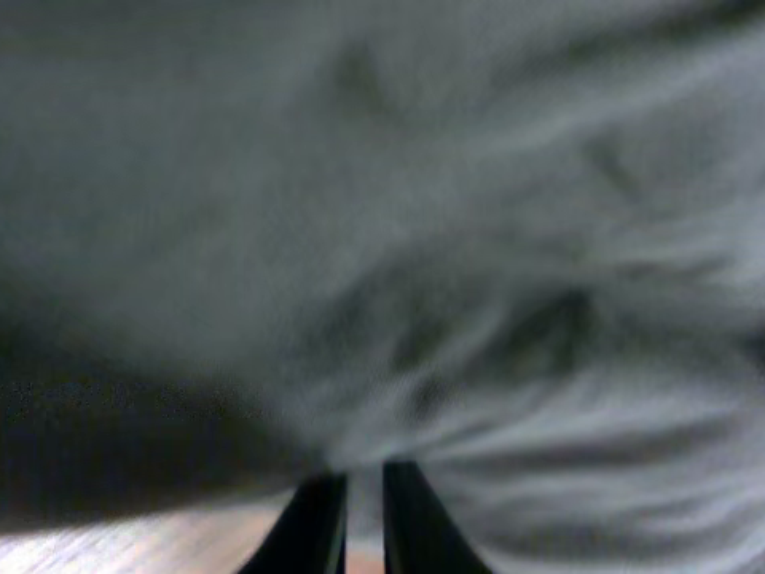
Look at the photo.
<question>Can you tell me the distance from the gripper's fingers to the cloth at pixel (281, 241)? Reply in plain English.</question>
<answer>Close to 0.045 m.</answer>
